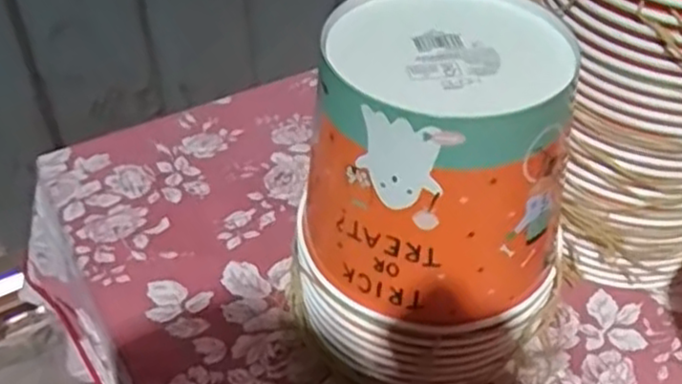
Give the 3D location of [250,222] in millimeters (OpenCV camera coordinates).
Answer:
(-68, 23, 549)

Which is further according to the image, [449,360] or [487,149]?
[449,360]

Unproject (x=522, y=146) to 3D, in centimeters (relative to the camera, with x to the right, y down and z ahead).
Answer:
(8.6, -2.1, 33.5)

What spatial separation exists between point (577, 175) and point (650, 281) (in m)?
0.107

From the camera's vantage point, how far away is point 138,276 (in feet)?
1.694

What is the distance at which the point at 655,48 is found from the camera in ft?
1.234

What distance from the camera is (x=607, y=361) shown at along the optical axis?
45.8 cm

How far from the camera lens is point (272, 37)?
4.529 feet

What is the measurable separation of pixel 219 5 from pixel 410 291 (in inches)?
37.88

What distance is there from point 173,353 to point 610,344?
11.19 inches

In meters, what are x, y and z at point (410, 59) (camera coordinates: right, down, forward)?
(0.036, -0.068, 0.366)

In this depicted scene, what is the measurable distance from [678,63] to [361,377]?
262 mm

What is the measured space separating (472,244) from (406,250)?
3.4 centimetres

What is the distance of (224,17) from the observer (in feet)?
4.151

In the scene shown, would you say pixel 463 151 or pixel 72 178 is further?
pixel 72 178

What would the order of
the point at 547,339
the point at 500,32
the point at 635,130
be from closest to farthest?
the point at 500,32, the point at 635,130, the point at 547,339

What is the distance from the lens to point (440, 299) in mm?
386

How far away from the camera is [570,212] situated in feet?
1.537

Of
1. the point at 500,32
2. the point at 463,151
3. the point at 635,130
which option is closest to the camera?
the point at 463,151

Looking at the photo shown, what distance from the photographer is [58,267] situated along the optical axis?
64.0 centimetres

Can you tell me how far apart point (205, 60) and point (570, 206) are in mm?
969

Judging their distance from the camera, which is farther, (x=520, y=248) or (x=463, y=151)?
(x=520, y=248)

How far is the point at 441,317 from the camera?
15.51 inches
